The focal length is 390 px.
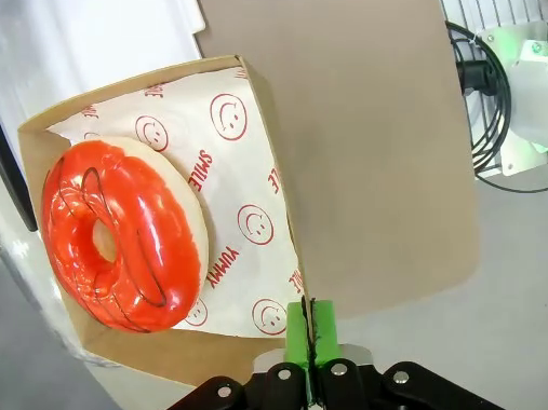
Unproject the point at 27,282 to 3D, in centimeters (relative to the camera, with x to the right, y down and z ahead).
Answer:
(-38.1, 11.7, 51.4)

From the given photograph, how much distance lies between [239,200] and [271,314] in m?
0.056

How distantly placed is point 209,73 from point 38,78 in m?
0.381

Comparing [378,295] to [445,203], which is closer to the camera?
[445,203]

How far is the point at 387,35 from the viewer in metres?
0.376

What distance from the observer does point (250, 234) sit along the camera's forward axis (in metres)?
0.156

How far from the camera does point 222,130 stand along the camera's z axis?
145mm

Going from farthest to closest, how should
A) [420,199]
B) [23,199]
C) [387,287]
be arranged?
1. [387,287]
2. [420,199]
3. [23,199]

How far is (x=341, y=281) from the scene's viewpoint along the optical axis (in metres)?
0.500

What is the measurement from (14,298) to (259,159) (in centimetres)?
194.5

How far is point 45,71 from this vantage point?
0.392m

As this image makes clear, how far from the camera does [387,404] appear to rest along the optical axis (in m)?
0.094

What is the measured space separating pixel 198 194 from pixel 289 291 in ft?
0.181

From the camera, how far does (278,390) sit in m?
0.097

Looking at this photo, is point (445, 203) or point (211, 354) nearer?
point (211, 354)

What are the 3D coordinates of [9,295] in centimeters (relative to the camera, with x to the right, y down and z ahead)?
(-128.2, 42.9, 155.6)

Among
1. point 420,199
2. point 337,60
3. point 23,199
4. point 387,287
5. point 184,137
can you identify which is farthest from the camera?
point 387,287

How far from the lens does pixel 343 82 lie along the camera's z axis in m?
0.399

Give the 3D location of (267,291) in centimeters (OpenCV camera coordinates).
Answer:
(-0.3, 3.7, 16.6)

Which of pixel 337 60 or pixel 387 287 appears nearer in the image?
pixel 337 60

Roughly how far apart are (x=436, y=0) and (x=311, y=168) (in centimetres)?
23.8

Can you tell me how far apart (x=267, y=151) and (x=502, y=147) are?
544mm

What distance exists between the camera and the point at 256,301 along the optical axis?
0.170 metres
